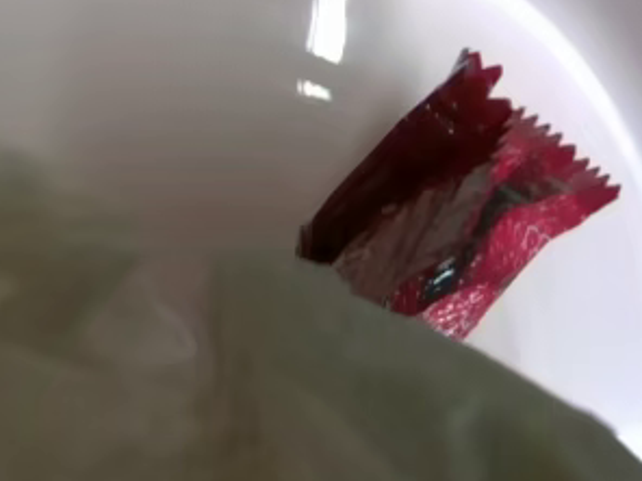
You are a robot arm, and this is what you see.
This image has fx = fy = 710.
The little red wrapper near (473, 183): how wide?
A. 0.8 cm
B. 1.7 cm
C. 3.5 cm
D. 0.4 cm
C
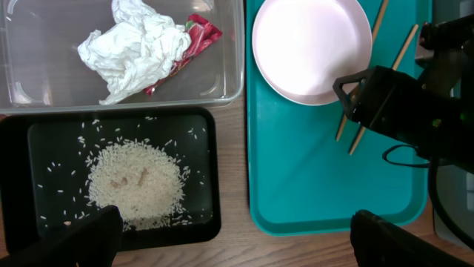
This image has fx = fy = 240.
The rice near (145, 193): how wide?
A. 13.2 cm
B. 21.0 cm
A
